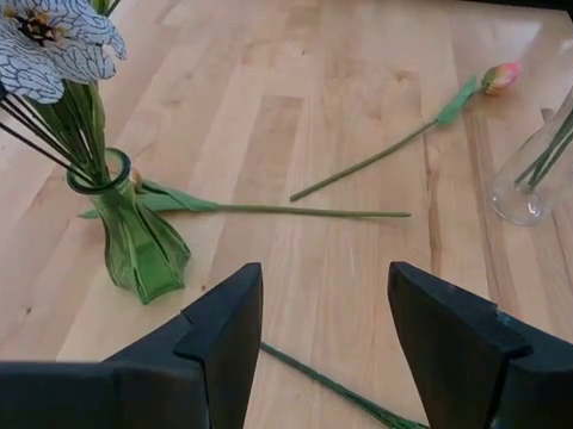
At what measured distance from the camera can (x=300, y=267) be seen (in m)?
0.331

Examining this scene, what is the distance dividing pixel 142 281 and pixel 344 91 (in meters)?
0.326

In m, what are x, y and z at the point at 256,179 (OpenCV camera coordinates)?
(-0.030, -0.035, 0.389)

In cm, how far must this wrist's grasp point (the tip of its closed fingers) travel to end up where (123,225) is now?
18.6

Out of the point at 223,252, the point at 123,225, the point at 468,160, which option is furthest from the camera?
the point at 468,160

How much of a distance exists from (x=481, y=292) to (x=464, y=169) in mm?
142

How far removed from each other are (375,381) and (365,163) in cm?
21.5

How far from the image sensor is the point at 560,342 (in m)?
0.061

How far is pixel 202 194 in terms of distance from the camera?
0.376 metres

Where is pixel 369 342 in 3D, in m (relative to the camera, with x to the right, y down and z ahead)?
(0.064, 0.098, 0.294)

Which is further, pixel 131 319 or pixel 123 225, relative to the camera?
pixel 131 319

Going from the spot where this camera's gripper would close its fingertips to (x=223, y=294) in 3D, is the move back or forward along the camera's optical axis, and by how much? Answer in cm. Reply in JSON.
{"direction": "back", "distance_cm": 2.6}

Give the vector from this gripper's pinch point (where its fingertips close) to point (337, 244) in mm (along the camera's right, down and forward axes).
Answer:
(35, 7, 236)

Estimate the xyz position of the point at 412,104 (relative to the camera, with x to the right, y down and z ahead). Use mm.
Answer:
(151, -133, 464)

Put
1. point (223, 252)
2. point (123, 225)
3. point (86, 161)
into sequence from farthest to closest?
point (223, 252) > point (123, 225) > point (86, 161)

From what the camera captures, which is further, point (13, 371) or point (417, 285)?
point (417, 285)

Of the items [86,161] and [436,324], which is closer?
[436,324]

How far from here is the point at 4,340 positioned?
0.961 feet

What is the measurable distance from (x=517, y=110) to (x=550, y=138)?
176 millimetres

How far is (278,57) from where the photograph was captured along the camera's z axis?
514mm

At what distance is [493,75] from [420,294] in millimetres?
476

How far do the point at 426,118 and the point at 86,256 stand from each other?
0.386 metres

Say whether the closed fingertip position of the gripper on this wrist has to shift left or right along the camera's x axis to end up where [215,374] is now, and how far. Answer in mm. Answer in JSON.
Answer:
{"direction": "left", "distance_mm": 23}

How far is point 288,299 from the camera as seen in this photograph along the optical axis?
1.029 feet

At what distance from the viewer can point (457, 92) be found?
0.480 meters

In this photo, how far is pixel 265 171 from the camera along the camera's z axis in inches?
15.58

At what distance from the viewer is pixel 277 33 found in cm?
54.6
